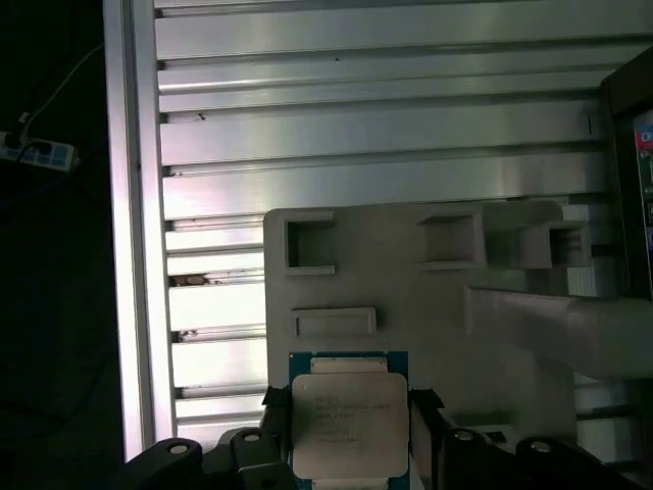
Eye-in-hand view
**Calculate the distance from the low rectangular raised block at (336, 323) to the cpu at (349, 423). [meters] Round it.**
About 0.13 meters.

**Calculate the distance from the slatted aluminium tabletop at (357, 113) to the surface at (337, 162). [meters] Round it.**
About 0.04 meters.

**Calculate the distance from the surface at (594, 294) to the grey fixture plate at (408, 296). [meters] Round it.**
About 0.14 meters.

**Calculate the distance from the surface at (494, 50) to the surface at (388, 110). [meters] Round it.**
About 0.09 meters.

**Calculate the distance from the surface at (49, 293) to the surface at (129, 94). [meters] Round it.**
About 1.01 meters.

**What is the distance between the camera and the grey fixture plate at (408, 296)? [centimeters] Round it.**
Looks like 29 centimeters.

